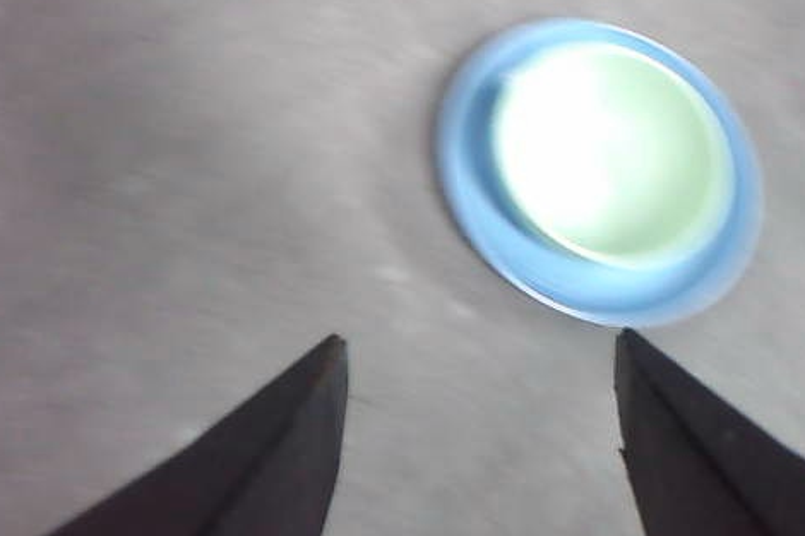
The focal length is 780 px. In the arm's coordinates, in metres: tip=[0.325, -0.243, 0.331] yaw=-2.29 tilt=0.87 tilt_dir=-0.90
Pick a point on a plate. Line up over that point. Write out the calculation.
Plate: at (471, 194)
Where the gripper would land: (360, 512)
Error right in the image ≈ 0.051 m
Error up in the image ≈ 0.168 m
Image right, in the arm's axes = (cos(yaw), sin(yaw)) = (cos(-2.29), sin(-2.29)) = (-0.659, -0.752)
Image up, in the arm's axes = (-sin(yaw), cos(yaw)) = (0.752, -0.659)
Move = error right * image right + error up * image up = 0.051 * (-0.659, -0.752) + 0.168 * (0.752, -0.659) = (0.093, -0.149) m
Goal = tip + move = (0.325, -0.243) + (0.093, -0.149) = (0.418, -0.392) m
Length of the move = sqrt(0.093^2 + (-0.149)^2) = 0.176 m
Already lined up (within 0.02 m)? 0.176 >= 0.02, so no
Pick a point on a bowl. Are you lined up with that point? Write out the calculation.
Bowl: at (612, 151)
Where the gripper would land: (360, 512)
Error right in the image ≈ 0.145 m
Error up in the image ≈ 0.214 m
Image right, in the arm's axes = (cos(yaw), sin(yaw)) = (cos(-2.29), sin(-2.29)) = (-0.659, -0.752)
Image up, in the arm's axes = (-sin(yaw), cos(yaw)) = (0.752, -0.659)
Move = error right * image right + error up * image up = 0.145 * (-0.659, -0.752) + 0.214 * (0.752, -0.659) = (0.065, -0.250) m
Goal = tip + move = (0.325, -0.243) + (0.065, -0.250) = (0.390, -0.493) m
Length of the move = sqrt(0.065^2 + (-0.250)^2) = 0.258 m
Lined up (within 0.02 m)? 0.258 >= 0.02, so no
